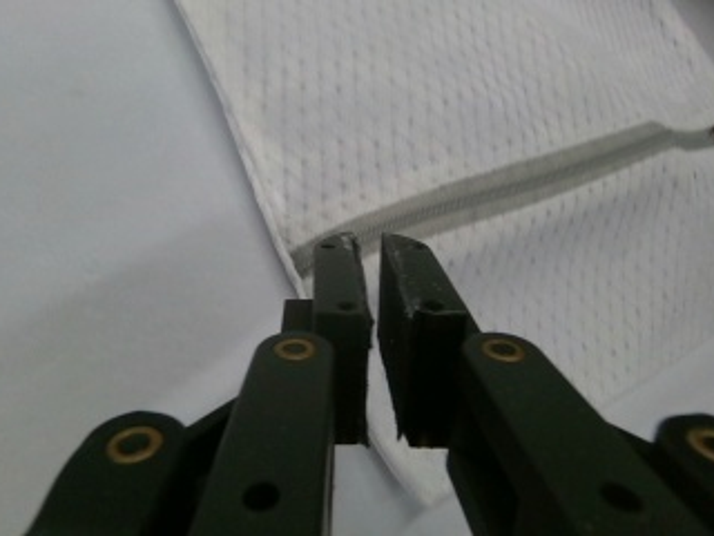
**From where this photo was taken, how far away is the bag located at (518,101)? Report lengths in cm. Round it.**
22cm

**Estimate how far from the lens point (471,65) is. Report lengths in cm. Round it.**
21cm

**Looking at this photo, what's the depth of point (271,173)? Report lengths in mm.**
157mm

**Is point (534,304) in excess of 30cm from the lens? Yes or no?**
No

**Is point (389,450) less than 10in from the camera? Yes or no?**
Yes

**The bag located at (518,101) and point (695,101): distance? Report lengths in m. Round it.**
0.13m

